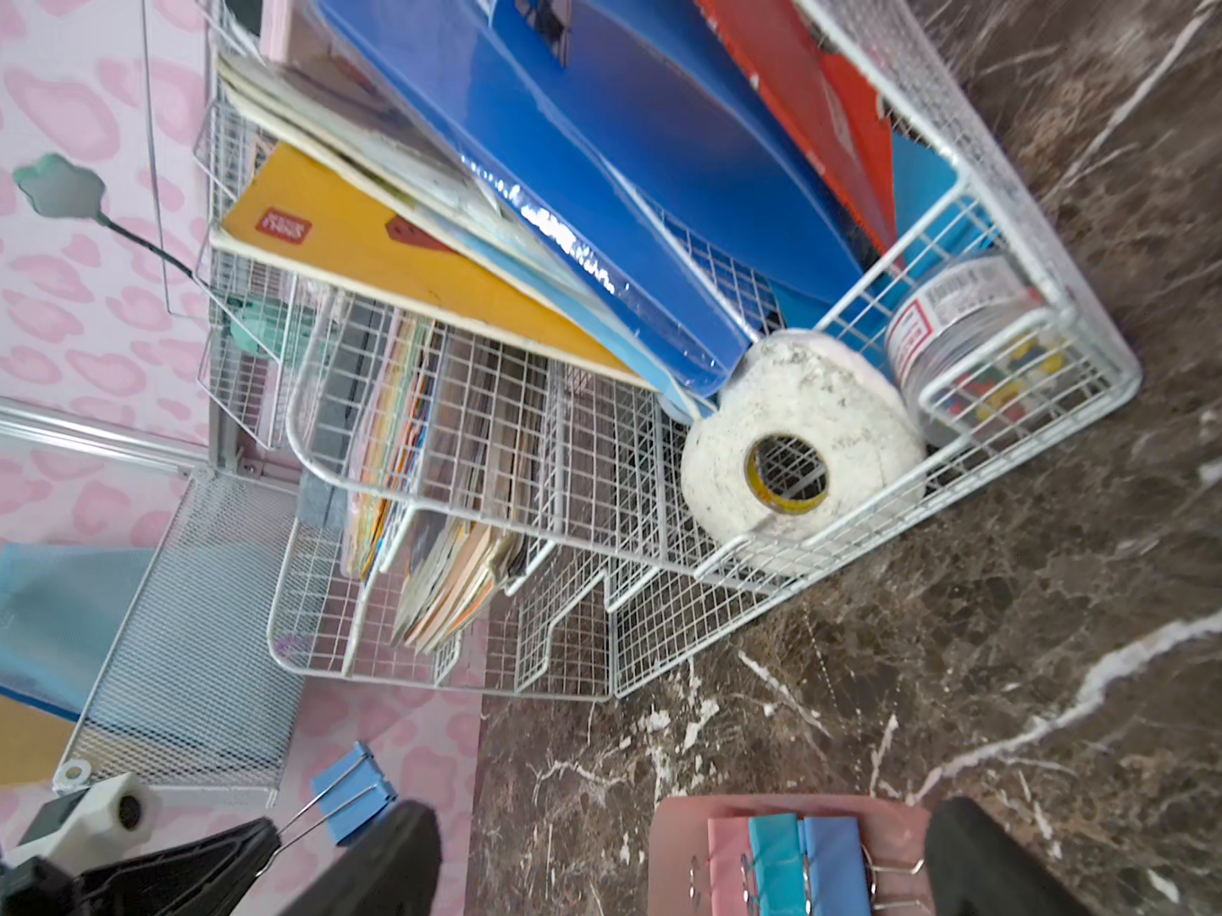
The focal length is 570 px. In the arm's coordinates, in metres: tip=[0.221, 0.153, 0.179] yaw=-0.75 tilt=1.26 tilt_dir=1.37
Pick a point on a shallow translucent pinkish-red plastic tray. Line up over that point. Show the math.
Shallow translucent pinkish-red plastic tray: at (674, 844)
Where the gripper would land: (1153, 837)
Offset right in the picture ≈ -0.222 m
Offset up in the picture ≈ -0.006 m
Picture right, in the arm's axes = (cos(yaw), sin(yaw)) = (cos(-0.75), sin(-0.75)) = (0.732, -0.682)
Picture up, in the arm's axes = (-sin(yaw), cos(yaw)) = (0.682, 0.732)
Move = offset right × picture right + offset up × picture up = -0.222 × (0.732, -0.682) + (-0.006) × (0.682, 0.732) = (-0.167, 0.147) m
Goal = tip + move = (0.221, 0.153) + (-0.167, 0.147) = (0.054, 0.300) m
Distance to move = √((-0.167)² + 0.147²) = 0.222 m
Lined up before moving (within 0.02 m)? 0.222 ≥ 0.02, so no
